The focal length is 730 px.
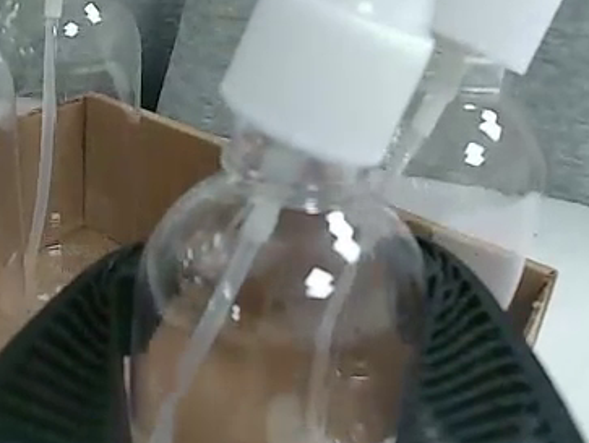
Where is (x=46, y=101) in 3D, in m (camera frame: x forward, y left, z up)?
(0.194, 0.067, 0.032)

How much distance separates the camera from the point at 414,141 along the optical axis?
14.1 cm

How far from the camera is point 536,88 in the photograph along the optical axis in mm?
279

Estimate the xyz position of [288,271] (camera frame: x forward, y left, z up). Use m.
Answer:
(0.108, 0.001, -0.007)

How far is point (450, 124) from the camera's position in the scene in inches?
5.59

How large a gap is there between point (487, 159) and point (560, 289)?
12.7 centimetres

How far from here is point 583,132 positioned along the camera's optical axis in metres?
0.285

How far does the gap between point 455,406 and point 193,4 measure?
239 mm

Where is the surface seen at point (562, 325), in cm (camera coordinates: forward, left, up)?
(24.0, -8.5, -3.3)

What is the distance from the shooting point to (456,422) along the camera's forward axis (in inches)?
3.61

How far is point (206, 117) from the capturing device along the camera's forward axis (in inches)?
12.49

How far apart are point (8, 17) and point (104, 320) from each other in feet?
0.343

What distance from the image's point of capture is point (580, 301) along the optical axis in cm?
25.2

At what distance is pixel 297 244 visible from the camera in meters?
0.108

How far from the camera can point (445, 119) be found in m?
0.142

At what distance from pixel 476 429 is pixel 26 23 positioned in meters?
0.148
